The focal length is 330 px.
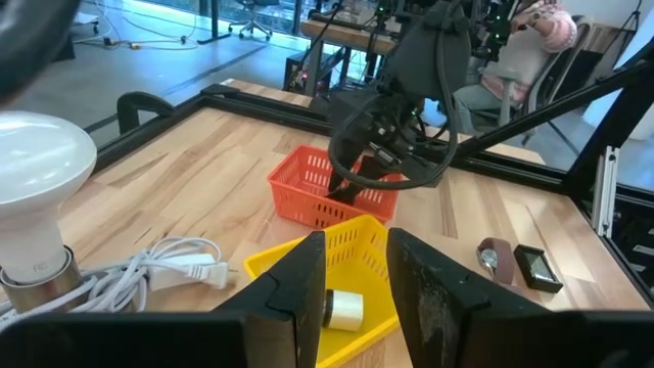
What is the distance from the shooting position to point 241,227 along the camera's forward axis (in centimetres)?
40.1

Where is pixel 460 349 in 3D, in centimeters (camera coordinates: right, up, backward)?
(2.4, -3.0, -6.0)

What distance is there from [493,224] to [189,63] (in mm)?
3666

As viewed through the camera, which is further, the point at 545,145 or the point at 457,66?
the point at 545,145

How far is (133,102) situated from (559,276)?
27.42 inches

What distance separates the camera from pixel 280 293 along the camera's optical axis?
64 mm

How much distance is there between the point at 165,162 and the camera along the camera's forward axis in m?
0.488

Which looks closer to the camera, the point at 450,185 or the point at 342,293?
the point at 342,293

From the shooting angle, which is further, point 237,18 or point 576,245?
point 237,18

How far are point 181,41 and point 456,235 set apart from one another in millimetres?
4383

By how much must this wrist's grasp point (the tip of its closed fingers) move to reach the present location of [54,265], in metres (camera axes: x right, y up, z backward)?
(-0.196, -0.034, -0.112)

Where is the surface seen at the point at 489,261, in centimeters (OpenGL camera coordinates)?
(20.0, -9.2, -40.9)

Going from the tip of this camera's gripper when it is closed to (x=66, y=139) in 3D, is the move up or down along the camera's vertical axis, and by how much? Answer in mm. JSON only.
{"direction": "up", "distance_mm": 48}

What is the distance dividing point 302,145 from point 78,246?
11.28 inches

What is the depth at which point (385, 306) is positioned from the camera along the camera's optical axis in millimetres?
334

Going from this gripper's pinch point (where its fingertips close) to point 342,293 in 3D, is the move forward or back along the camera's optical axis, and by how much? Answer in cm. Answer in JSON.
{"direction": "forward", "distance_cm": 19.3}

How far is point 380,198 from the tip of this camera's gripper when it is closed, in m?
0.366

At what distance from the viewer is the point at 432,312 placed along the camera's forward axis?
2.81 inches

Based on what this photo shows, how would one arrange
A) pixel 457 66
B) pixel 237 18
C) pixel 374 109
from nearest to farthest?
pixel 457 66
pixel 374 109
pixel 237 18

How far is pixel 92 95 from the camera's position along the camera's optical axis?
2555 millimetres

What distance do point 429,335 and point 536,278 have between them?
39.6cm

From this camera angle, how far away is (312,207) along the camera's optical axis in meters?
0.394

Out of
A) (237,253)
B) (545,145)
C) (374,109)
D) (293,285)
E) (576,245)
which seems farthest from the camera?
(545,145)

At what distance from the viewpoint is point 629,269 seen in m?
0.455

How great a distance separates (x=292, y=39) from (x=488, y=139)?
4.525 metres

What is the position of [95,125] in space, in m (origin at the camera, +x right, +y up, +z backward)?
(-1.559, 0.414, -2.186)

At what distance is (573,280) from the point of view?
417mm
